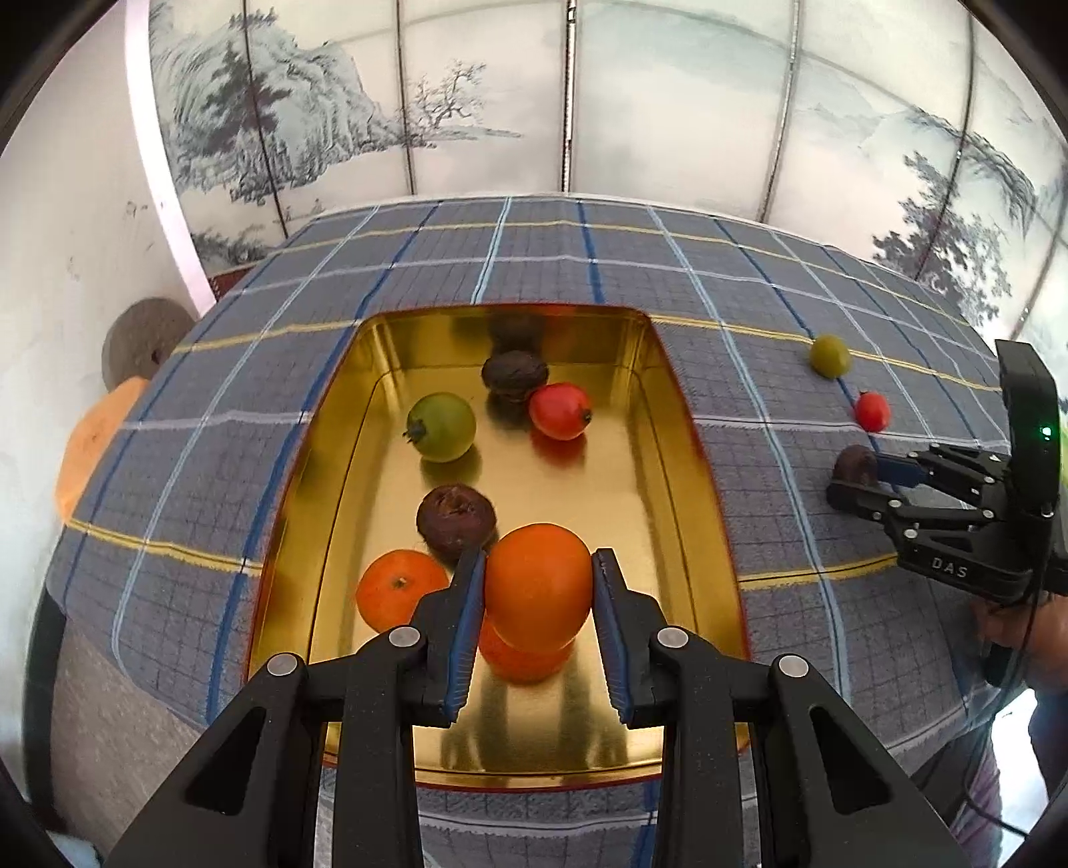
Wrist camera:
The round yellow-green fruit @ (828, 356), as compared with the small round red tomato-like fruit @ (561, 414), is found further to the right in the image.
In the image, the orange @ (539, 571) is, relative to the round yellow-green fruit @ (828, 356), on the left.
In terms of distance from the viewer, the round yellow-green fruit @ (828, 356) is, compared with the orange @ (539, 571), farther.
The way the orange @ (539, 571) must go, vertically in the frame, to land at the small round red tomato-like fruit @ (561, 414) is up.
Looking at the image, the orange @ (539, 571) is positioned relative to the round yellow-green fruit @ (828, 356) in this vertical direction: down.
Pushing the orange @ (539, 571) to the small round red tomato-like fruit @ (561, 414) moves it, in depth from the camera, farther
